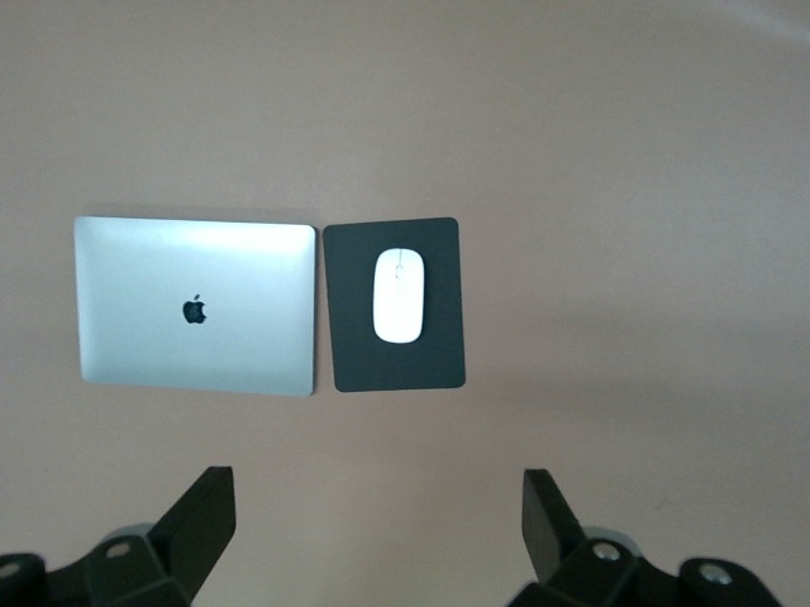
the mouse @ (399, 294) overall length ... 11 cm.
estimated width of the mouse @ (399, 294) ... 6 cm.
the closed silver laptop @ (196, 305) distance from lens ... 60 cm.
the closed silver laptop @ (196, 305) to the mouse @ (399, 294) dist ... 25 cm.
